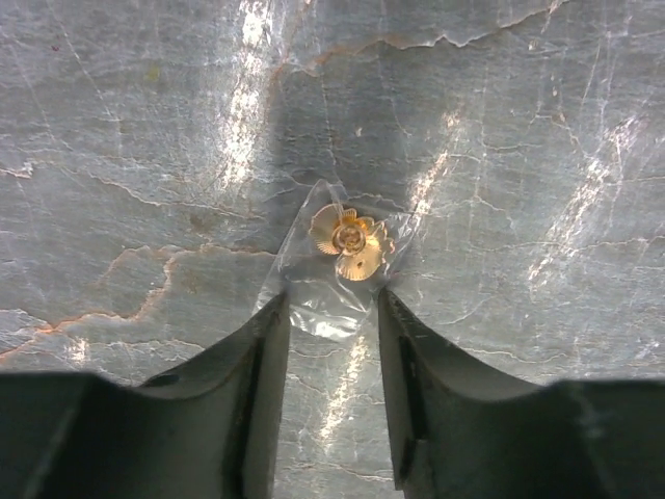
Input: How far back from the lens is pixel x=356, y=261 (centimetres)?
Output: 14.0 centimetres.
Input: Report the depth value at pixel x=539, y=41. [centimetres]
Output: 10.8 centimetres.
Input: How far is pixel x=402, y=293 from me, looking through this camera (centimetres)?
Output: 14.9 centimetres.
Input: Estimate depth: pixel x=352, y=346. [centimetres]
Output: 16.2 centimetres.
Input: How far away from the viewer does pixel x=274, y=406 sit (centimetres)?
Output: 12.8 centimetres.
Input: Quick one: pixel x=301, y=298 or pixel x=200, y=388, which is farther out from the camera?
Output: Pixel x=301, y=298.
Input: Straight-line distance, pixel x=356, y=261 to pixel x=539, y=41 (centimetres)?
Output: 8.3 centimetres.
